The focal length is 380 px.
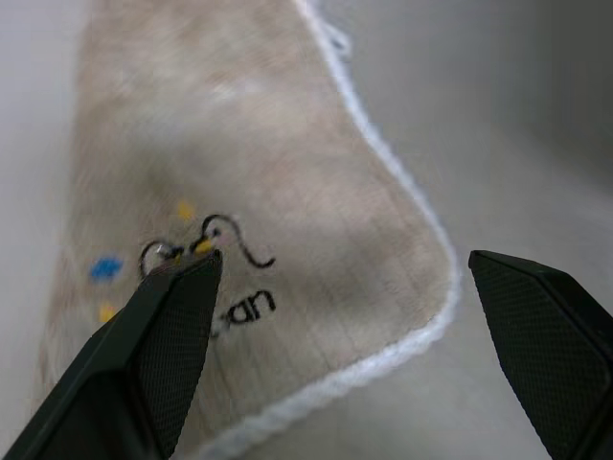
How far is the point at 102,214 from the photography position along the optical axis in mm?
133

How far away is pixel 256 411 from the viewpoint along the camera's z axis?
0.11 m

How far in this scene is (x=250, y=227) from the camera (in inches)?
5.35

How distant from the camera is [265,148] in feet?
0.51

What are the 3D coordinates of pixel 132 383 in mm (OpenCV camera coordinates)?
(-27, 23, 57)

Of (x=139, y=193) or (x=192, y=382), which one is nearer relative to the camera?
(x=192, y=382)

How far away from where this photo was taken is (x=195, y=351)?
82mm

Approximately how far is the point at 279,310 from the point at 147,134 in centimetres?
8.8

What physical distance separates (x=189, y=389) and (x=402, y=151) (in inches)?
5.25

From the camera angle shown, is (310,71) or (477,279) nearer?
(477,279)

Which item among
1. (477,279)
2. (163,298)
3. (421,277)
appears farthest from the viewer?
(421,277)

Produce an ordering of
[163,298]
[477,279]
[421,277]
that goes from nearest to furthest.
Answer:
[163,298] → [477,279] → [421,277]

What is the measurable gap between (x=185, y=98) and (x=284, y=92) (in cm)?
4.4

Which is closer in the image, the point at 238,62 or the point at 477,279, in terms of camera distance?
the point at 477,279

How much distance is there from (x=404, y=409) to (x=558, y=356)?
0.07 m

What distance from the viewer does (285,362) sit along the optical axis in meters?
0.12

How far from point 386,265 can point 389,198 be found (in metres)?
0.03

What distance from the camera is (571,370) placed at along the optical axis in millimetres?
65

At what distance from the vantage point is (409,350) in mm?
131

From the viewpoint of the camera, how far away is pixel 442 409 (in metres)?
0.13

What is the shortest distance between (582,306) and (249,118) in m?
0.13

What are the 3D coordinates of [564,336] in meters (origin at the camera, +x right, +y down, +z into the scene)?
(0.046, 0.019, 0.066)

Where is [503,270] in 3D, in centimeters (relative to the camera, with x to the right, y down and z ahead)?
(4.6, 0.9, 8.8)
